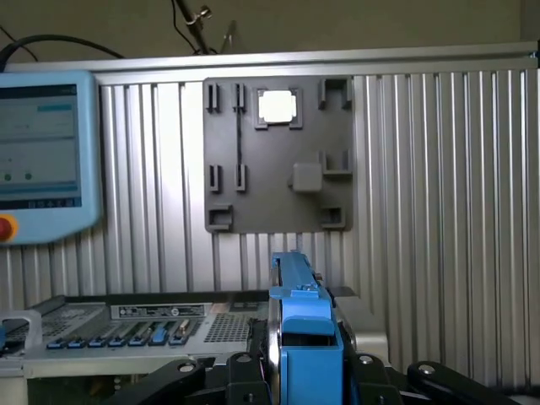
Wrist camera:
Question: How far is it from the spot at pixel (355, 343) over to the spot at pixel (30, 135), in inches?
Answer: Approximately 18.8 inches.

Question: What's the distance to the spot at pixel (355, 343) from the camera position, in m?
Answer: Approximately 0.307 meters.

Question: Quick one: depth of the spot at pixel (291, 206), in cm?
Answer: Approximately 46.5 centimeters.

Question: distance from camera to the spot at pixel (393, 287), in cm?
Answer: Approximately 47.2 centimeters.

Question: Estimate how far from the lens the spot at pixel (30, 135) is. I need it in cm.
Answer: Approximately 44.0 centimeters.

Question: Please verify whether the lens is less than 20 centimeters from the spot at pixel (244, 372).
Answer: Yes.

